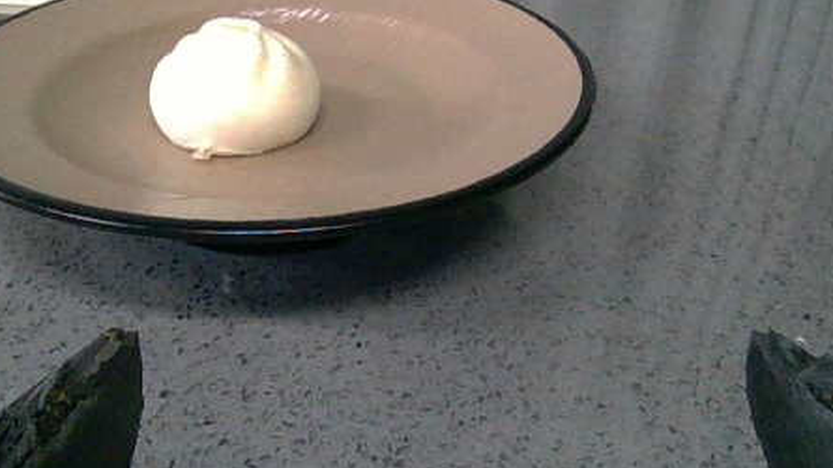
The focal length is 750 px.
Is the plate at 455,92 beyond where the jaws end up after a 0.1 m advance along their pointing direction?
Yes

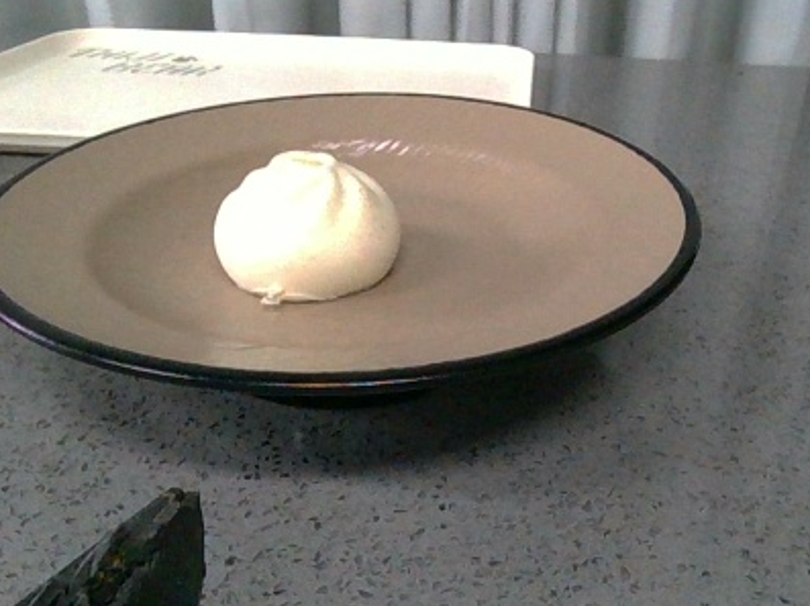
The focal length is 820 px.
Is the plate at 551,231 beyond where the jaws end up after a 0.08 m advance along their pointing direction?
Yes

